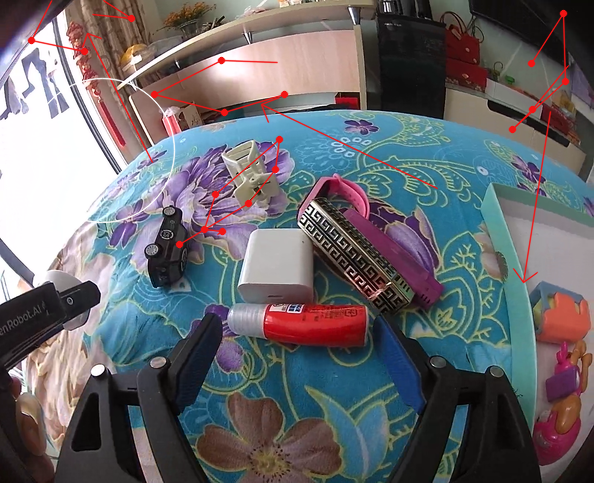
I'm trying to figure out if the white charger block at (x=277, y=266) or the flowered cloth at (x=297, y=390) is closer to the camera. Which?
The flowered cloth
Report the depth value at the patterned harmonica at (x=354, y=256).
118 millimetres
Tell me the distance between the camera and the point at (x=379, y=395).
92 millimetres
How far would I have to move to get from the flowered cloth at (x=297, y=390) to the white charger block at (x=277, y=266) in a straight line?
67 millimetres
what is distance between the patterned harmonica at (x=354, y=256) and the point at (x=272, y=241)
49 millimetres
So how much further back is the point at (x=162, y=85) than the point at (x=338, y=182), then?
778 millimetres
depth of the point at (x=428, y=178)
177 millimetres
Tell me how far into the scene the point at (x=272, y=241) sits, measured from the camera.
133 millimetres
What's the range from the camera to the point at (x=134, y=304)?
148 millimetres
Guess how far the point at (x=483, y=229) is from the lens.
136 millimetres
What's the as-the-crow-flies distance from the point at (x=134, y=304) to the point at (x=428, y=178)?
278 millimetres
